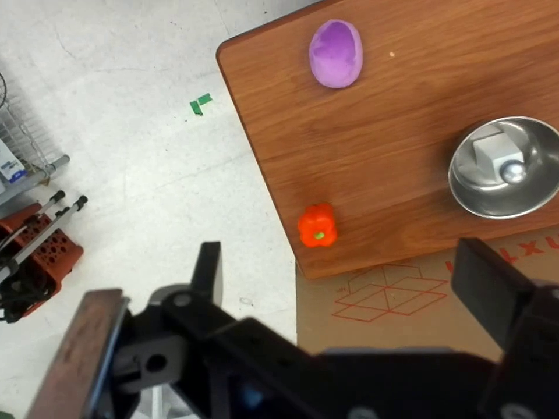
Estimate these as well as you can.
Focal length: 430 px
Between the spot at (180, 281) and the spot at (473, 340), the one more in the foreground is the spot at (473, 340).
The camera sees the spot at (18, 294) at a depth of 1.360 m.
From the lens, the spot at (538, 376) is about 0.080 m away.
